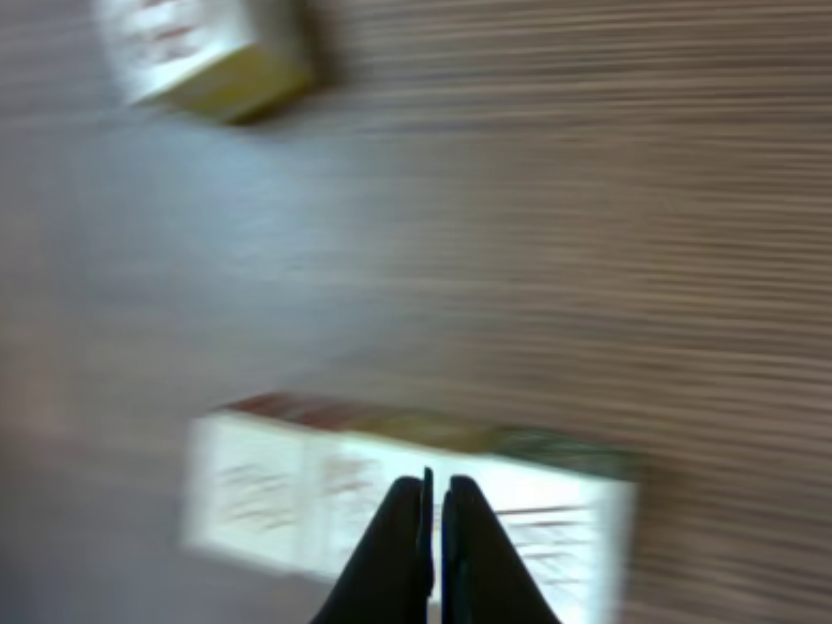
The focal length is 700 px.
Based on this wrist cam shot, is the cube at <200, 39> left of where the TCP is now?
yes
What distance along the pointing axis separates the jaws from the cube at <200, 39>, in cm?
8.8
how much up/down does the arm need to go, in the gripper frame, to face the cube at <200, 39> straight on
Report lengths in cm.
up 5.0
